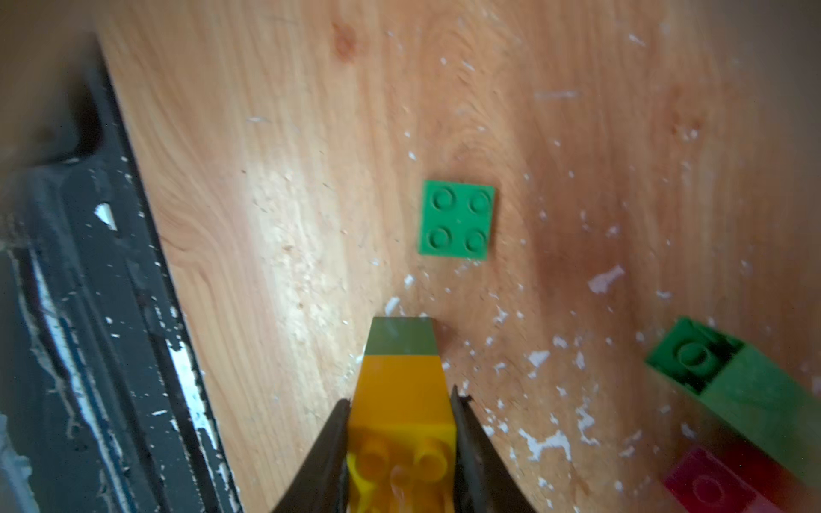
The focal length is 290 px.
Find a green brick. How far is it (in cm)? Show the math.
Pixel: (457, 205)
Edge pixels: (422, 217), (491, 223)
Size in pixels = √((491 - 422)² + (223 - 217)²) = 69 px
True size ≈ 3.1 cm
Depth = focal length · true size / size in pixels = 290 · 3.1 / 69 = 13.0 cm
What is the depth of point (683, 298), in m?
0.153
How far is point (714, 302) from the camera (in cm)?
15.3
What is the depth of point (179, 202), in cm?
14.5
